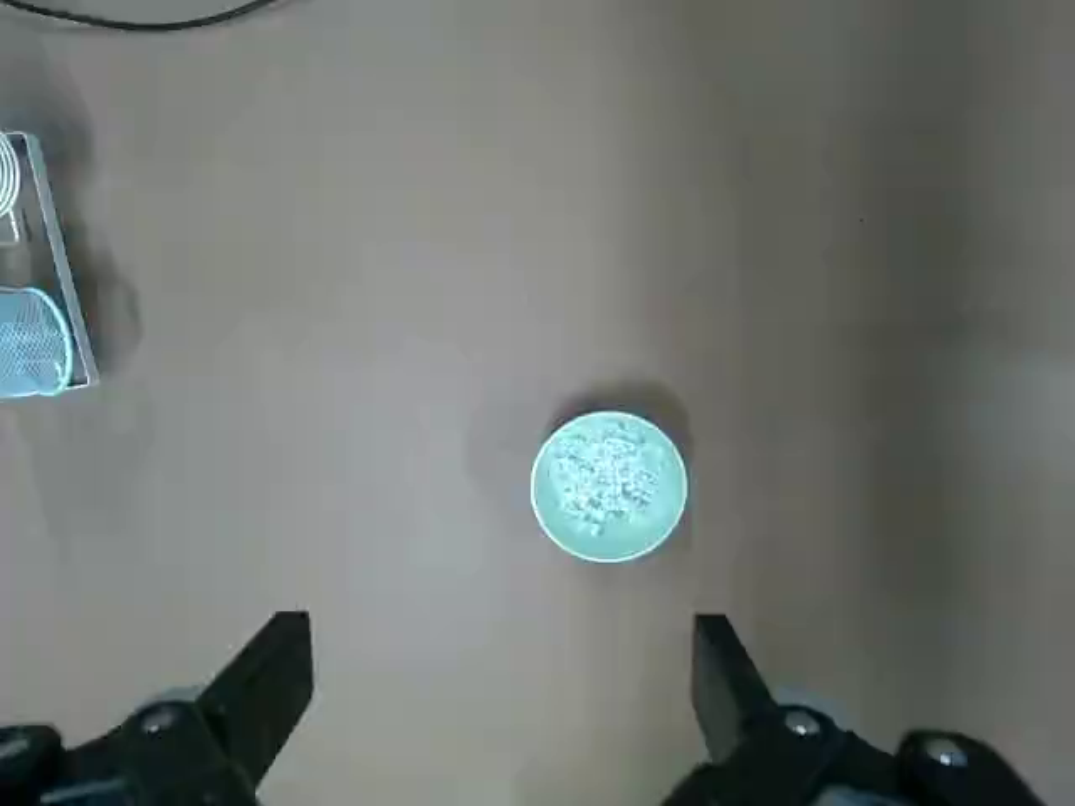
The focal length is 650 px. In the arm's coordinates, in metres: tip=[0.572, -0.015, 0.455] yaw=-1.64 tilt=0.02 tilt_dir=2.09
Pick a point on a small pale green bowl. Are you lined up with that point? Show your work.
Small pale green bowl: pixel (625, 538)
Going straight down, the gripper lands at: (547, 400)
Offset right in the image ~ 0.072 m
Offset up in the image ~ -0.122 m
Image right, in the arm's axes = (cos(yaw), sin(yaw)) = (cos(-1.64), sin(-1.64)) = (-0.069, -0.998)
Image up, in the arm's axes = (-sin(yaw), cos(yaw)) = (0.998, -0.069)
Move = offset right * image right + offset up * image up = 0.072 * (-0.069, -0.998) + (-0.122) * (0.998, -0.069) = (-0.127, -0.063) m
New position = tip + move = (0.572, -0.015) + (-0.127, -0.063) = (0.445, -0.078) m
Length of the move = sqrt((-0.127)**2 + (-0.063)**2) = 0.142 m
Lined up (within 0.02 m)? 0.142 >= 0.02, so no
